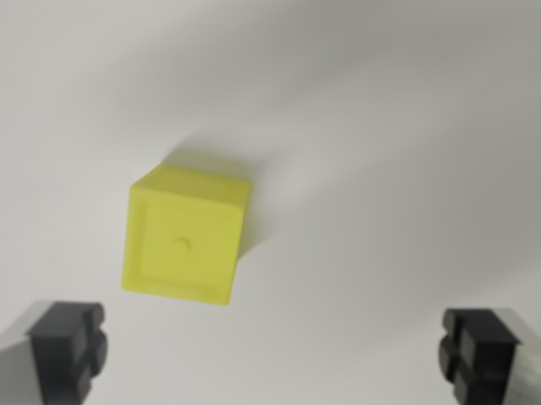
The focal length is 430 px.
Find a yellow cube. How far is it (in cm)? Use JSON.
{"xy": [187, 213], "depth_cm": 20.5}
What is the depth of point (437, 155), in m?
0.249
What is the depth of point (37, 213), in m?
0.260
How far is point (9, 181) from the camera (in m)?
0.254
